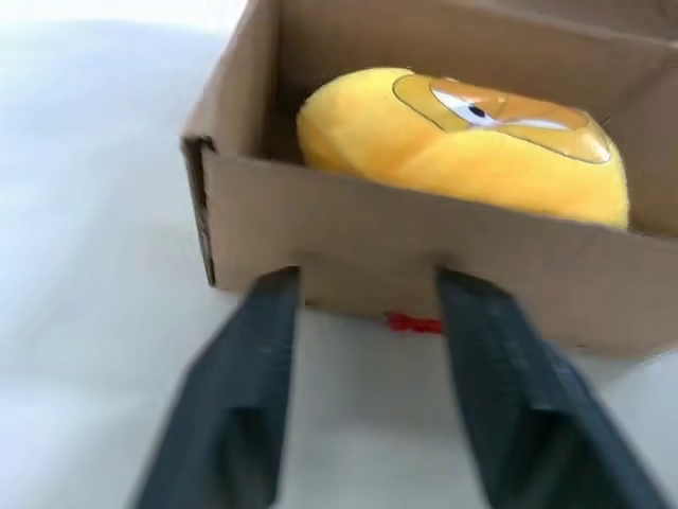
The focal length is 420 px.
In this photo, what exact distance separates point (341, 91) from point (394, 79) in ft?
0.071

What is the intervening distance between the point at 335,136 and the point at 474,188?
0.160 ft

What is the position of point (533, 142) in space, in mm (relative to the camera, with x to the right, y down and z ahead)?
(60, -34, 127)

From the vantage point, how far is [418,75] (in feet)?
0.521

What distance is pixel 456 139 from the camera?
123 millimetres

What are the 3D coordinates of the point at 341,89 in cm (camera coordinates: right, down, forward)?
(0.1, -5.8, 14.6)

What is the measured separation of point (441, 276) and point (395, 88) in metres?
0.082

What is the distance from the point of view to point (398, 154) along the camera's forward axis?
0.416 ft

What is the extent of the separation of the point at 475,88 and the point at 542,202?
0.065m

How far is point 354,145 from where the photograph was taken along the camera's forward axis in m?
0.131

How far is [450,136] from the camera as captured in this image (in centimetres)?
12.6

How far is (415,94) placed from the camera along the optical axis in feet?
0.475

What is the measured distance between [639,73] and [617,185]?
0.286ft

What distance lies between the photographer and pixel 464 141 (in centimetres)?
12.1

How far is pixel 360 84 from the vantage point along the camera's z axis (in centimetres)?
14.6

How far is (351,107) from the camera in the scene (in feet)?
0.458

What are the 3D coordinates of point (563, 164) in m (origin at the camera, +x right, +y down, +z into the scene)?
(0.067, -0.027, 0.123)

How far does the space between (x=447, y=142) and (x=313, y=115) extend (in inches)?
1.96
